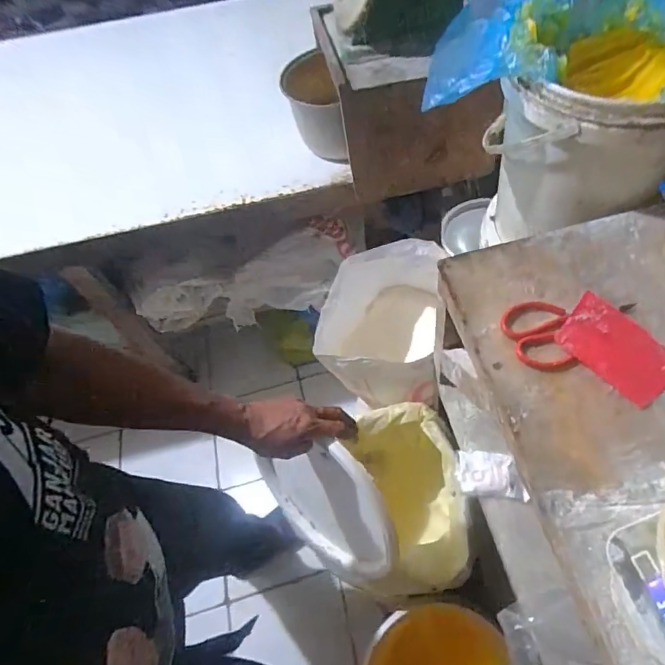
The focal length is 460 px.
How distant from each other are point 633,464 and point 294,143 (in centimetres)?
96.4

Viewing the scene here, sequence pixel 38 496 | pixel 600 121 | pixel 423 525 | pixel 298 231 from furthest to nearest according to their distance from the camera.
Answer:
pixel 298 231 → pixel 423 525 → pixel 600 121 → pixel 38 496

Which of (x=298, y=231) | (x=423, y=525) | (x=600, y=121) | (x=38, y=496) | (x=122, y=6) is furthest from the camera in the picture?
(x=122, y=6)

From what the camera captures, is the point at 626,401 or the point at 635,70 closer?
the point at 626,401

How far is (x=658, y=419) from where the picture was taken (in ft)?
1.661

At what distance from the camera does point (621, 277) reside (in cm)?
59.9

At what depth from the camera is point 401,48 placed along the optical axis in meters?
0.909

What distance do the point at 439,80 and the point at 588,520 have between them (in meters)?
0.615

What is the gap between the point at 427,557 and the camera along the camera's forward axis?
0.875m

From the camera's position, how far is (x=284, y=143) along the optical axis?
1.148 m

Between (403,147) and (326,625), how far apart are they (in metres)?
1.222

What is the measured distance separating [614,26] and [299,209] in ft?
2.288

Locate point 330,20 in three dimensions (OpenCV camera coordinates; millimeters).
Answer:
(0, -655, 967)

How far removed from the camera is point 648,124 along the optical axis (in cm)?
56.0

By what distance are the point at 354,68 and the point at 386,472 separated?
94.3 cm

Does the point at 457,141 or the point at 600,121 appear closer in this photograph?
the point at 600,121

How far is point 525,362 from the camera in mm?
571

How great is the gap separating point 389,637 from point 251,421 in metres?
0.842

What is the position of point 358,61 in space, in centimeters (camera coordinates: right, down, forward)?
(5.4, -52.8, 89.4)

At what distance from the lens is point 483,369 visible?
57.9 cm

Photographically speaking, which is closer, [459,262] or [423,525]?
[459,262]

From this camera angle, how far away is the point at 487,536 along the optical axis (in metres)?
0.912

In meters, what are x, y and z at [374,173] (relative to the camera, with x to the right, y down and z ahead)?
(0.095, -0.353, 1.020)
